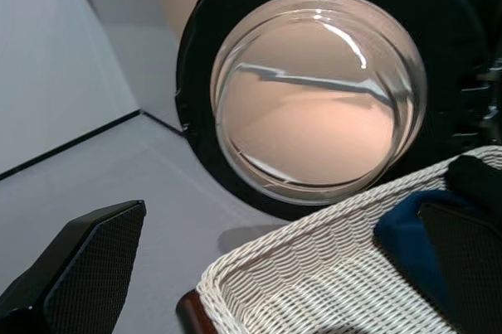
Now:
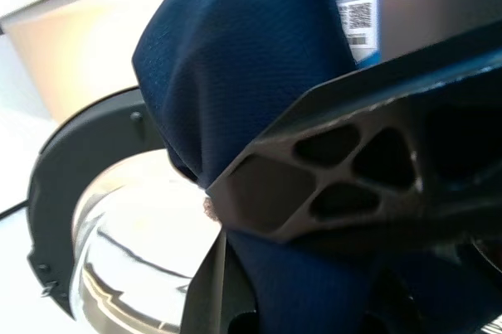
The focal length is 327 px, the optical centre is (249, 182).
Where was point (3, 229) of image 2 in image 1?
[120, 129]
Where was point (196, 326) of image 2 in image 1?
on the gripper
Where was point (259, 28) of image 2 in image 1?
out of view
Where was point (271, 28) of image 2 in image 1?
out of view
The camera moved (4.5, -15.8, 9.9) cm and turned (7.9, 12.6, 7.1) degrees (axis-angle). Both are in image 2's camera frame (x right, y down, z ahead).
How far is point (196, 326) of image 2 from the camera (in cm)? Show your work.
Match in image 1: it moves with the camera, so can't triangulate
Depth by eye ~ 6.9 cm
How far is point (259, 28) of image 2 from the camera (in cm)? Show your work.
Match in image 1: out of view, so can't triangulate
Depth by eye ~ 6.9 cm
